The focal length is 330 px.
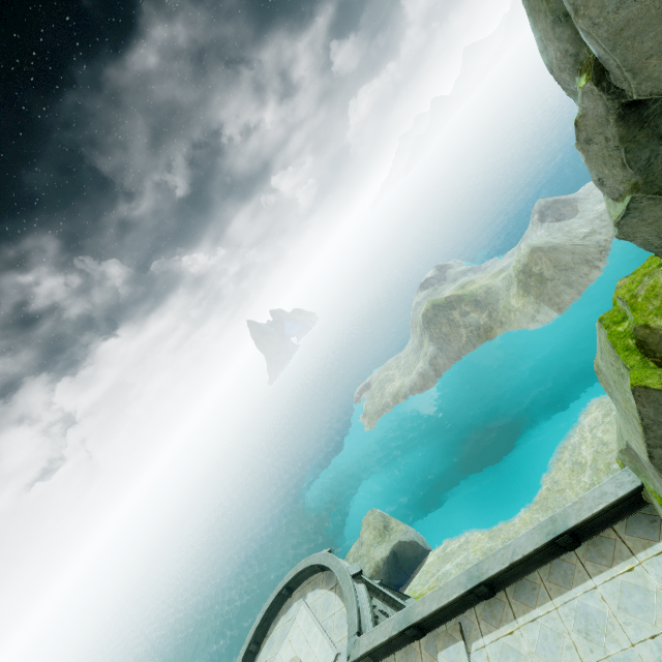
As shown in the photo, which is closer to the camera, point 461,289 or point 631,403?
point 631,403

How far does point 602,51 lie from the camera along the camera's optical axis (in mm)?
4262

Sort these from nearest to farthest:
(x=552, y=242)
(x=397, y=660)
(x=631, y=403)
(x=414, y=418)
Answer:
(x=631, y=403) < (x=397, y=660) < (x=552, y=242) < (x=414, y=418)

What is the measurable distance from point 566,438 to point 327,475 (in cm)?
4207

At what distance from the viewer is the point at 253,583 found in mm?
67625

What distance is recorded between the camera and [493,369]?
1625 inches

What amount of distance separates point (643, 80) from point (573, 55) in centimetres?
112

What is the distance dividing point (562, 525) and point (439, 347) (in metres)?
37.6

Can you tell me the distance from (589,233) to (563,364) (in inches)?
640

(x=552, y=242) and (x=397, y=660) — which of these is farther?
(x=552, y=242)

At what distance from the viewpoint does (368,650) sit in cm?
1434

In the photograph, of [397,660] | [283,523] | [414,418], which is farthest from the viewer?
[283,523]

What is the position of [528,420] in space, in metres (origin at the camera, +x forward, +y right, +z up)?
(34.66, 20.63, -9.37)

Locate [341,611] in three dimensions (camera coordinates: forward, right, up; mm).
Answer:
(18281, 600, -15510)

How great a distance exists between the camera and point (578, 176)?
225ft

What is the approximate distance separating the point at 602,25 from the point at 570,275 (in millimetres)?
38746

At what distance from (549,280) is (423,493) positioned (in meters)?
28.6

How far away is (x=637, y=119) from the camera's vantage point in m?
4.86

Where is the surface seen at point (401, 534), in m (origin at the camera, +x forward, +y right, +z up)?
(29.19, 6.25, -17.92)

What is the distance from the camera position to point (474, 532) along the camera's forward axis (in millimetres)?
26922

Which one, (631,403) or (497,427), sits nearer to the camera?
(631,403)

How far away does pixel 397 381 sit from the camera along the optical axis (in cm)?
5475

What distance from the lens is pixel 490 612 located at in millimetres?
12211
